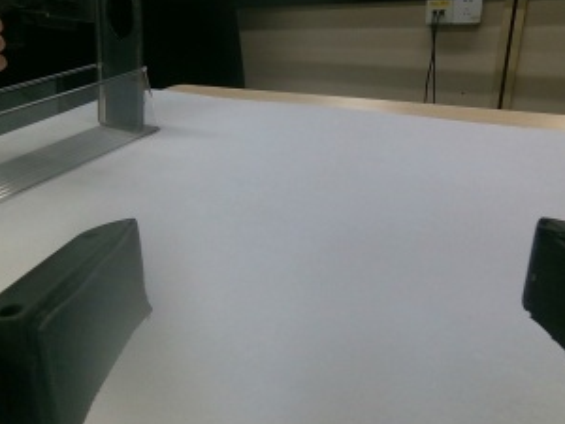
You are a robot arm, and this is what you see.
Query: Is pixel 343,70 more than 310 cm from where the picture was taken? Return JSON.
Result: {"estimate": false}
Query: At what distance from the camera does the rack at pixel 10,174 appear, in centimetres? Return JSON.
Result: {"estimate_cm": 37.6}
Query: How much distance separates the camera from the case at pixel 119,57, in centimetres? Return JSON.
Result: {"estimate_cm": 45.2}
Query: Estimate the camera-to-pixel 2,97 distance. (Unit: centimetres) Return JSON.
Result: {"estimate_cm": 42.2}
